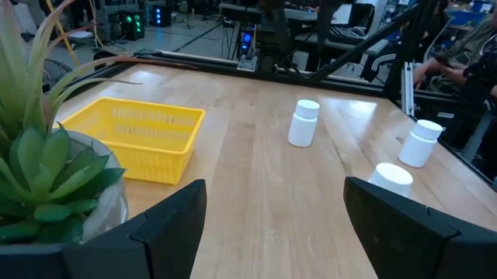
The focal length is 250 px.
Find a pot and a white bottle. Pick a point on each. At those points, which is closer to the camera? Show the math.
Pot: at (109, 214), depth ~ 10.9 cm
White bottle: at (304, 120), depth ~ 39.3 cm
Depths: 10.9 < 39.3
Closer to the camera: pot
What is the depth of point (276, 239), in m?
0.251
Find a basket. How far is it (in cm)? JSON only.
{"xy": [147, 131], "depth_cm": 36.8}
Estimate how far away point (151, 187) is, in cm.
29.0
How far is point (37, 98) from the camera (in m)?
0.115
